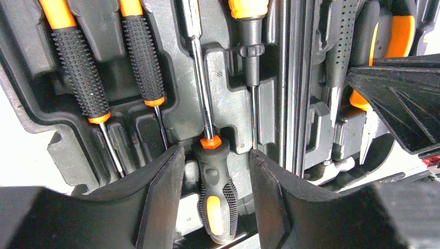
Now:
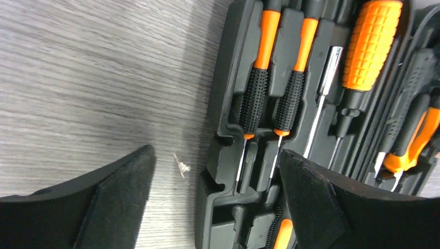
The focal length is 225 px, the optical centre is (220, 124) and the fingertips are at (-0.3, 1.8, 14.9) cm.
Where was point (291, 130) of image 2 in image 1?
[166, 96]
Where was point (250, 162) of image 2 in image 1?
[120, 148]
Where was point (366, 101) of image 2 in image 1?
[273, 29]
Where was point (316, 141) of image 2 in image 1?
[215, 99]
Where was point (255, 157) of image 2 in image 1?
[124, 140]
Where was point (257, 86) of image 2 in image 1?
[68, 55]
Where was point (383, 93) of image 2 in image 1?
[291, 12]
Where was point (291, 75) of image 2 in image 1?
[123, 25]
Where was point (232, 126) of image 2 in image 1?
[51, 116]
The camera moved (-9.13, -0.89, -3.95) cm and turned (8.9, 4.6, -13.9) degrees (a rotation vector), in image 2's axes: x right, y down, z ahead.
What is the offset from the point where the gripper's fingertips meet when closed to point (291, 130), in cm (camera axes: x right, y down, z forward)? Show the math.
Match in image 1: (166, 96)
Lens distortion: small
Without the rotation = (166, 96) rotated by (-8.9, -4.6, 13.9) degrees = (152, 116)
Disparity in x = 152 − 291 = -139 px
Pixels from centre = 152 − 220 = -68 px
Depth = (focal length × move right − pixels from centre × move ahead) ÷ disparity = (225 × (-9.13) − (-68) × (-3.95)) ÷ (-139) = (-2054.25 − 268.6) ÷ (-139) = -2322.85 ÷ (-139) = 16.7 cm
Right of the camera = (x − centre x) × depth ÷ focal length = (291 − 220) × 16.7 ÷ 225 = 5.3 cm
Down from the camera = (y − centre y) × depth ÷ focal length = (130 − 124) × 16.7 ÷ 225 = 0.4 cm
From the fingertips = (right, down, depth) − fingertips = (5.3, 0.4, 16.7) − (-0.3, 1.8, 14.9) = (5.6, -1.4, 1.8) cm
Would the fingertips close on that exact spot? no
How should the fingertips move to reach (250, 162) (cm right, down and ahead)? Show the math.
Match in image 1: (120, 148)
Lens distortion: small
Without the rotation = (120, 148) rotated by (-8.9, -4.6, 13.9) degrees = (88, 157)
Disparity in x = 88 − 250 = -162 px
Pixels from centre = 88 − 220 = -132 px
Depth = (focal length × move right − pixels from centre × move ahead) ÷ disparity = (225 × (-9.13) − (-132) × (-3.95)) ÷ (-162) = (-2054.25 − 521.4) ÷ (-162) = -2575.65 ÷ (-162) = 15.9 cm
Right of the camera = (x − centre x) × depth ÷ focal length = (250 − 220) × 15.9 ÷ 225 = 2.1 cm
Down from the camera = (y − centre y) × depth ÷ focal length = (162 − 124) × 15.9 ÷ 225 = 2.7 cm
From the fingertips = (right, down, depth) − fingertips = (2.1, 2.7, 15.9) − (-0.3, 1.8, 14.9) = (2.4, 0.9, 1.0) cm
Would the fingertips close on that exact spot? maybe
